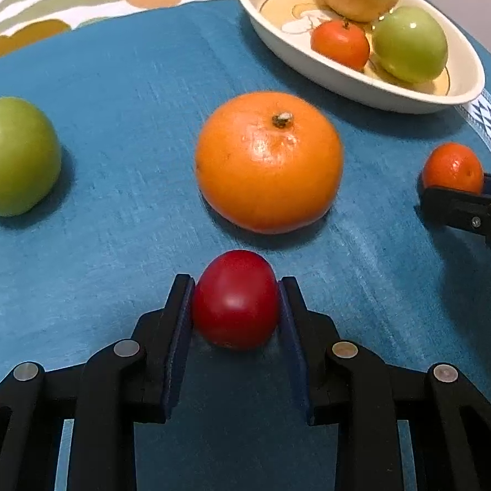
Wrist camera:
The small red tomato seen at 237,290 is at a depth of 0.102 metres.
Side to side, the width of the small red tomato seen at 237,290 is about 0.027 metres.
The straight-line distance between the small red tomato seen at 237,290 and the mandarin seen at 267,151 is 0.047 metres.
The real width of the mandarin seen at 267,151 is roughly 0.055 metres.
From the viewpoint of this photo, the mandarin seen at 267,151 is 0.113 metres away.
